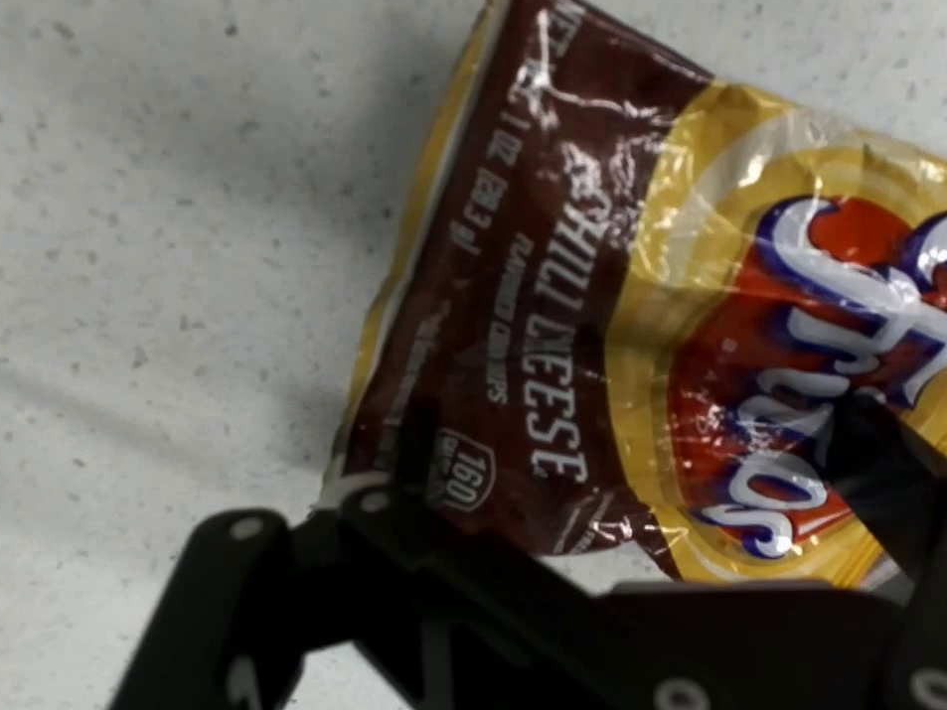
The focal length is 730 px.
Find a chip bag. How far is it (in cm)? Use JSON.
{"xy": [695, 261], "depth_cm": 13.5}
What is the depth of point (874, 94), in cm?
13.7
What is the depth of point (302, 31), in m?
0.131
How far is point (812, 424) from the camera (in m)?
0.154
